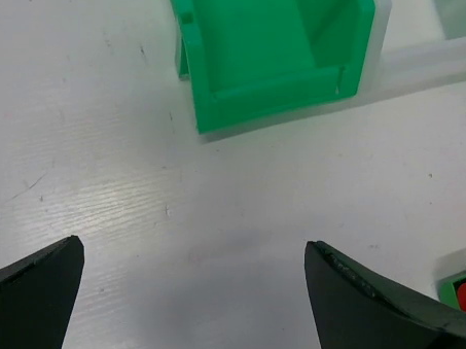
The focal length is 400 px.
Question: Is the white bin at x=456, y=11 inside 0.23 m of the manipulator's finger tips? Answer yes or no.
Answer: no

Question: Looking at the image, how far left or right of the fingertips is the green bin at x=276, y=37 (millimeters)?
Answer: right: 58

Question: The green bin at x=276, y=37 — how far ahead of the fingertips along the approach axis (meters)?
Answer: 0.221

